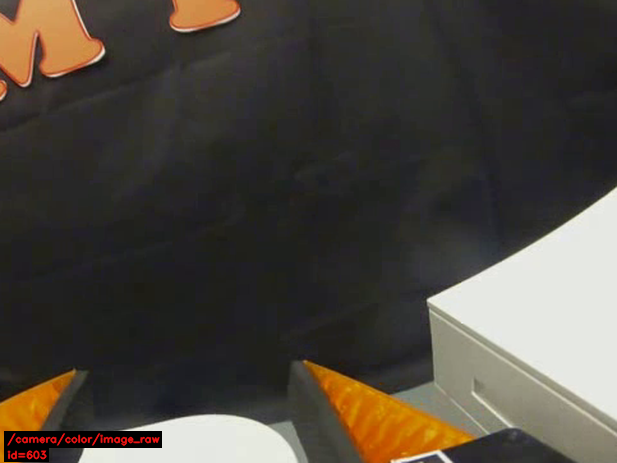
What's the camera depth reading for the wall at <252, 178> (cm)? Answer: 96.8cm
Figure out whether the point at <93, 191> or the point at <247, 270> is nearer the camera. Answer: The point at <93, 191>
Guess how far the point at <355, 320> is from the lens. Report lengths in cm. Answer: 112.3cm
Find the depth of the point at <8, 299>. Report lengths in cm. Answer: 91.1cm
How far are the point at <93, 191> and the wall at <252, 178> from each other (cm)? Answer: 38.2cm
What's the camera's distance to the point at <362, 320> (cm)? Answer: 112.7cm
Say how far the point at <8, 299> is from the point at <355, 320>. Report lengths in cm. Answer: 95.9cm
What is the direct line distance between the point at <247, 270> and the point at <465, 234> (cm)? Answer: 61.2cm
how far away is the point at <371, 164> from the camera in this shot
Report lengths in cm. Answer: 102.3cm
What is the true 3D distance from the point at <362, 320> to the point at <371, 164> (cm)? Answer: 47.2cm
